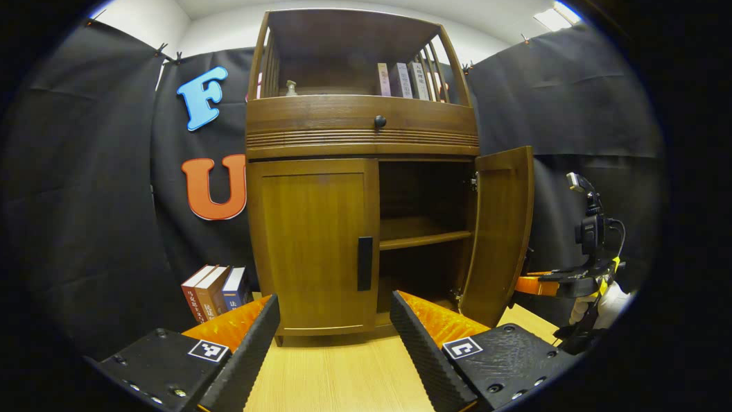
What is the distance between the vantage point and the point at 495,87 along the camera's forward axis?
95.1 centimetres

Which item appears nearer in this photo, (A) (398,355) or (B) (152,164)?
(A) (398,355)

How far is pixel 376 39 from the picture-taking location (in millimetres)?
553

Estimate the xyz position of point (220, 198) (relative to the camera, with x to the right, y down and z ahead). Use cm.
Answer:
(-58.8, -3.0, 76.0)

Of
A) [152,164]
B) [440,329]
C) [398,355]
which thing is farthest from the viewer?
[152,164]

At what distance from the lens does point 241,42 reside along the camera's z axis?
677 millimetres

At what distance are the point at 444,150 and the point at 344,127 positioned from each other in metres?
0.237

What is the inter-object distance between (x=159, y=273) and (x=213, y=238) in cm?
31.9

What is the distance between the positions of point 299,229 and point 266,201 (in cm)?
9.3

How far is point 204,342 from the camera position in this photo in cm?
6.1

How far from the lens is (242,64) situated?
701 millimetres

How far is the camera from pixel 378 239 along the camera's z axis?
1.593ft

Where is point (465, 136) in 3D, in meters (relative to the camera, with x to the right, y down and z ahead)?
(0.253, -0.191, 0.490)

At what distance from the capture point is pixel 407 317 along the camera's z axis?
0.119 m

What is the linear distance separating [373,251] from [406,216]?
0.343m

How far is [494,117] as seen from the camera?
102.7 centimetres

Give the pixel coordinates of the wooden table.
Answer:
[341, 384]

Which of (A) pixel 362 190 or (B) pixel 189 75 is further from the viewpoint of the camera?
(B) pixel 189 75
